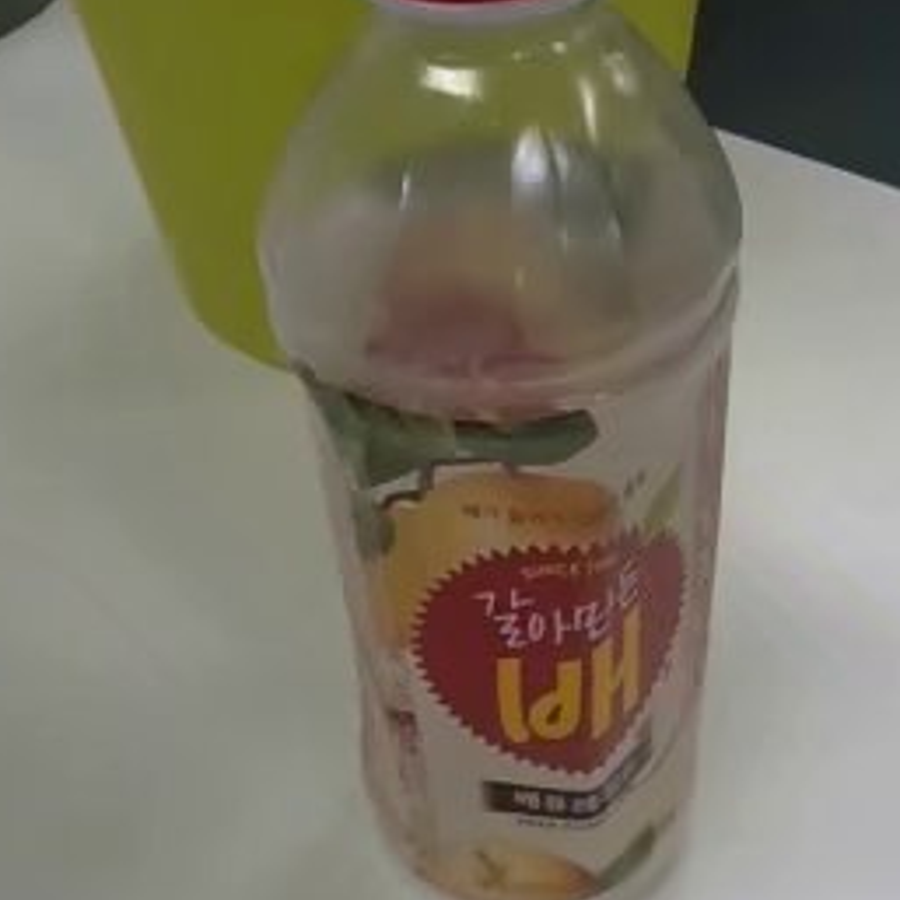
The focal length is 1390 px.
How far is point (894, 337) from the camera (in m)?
0.400
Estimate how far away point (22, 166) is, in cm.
50.4
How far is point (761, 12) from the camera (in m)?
2.178
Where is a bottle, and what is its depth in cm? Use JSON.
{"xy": [506, 278], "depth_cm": 16.9}
